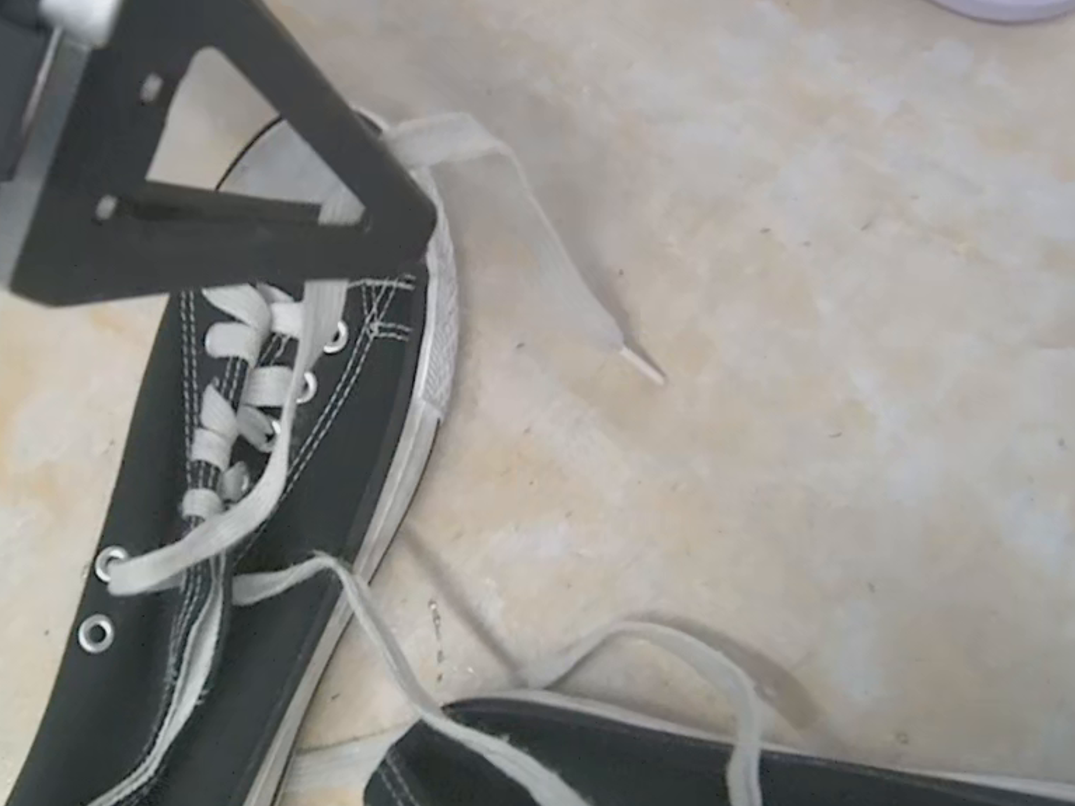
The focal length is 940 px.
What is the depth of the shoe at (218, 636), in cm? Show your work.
Actual size ≈ 6.4 cm
Opposite edges: (82, 591), (321, 671)
Size in the image = sqrt((321 - 82)^2 + (671 - 591)^2) = 252 px
Distance = focal length * actual size / size in the image = 940 * 6.4 / 252 = 23.9 cm
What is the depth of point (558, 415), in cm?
27.6
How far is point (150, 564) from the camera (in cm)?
23.2
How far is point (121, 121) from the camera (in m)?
0.150
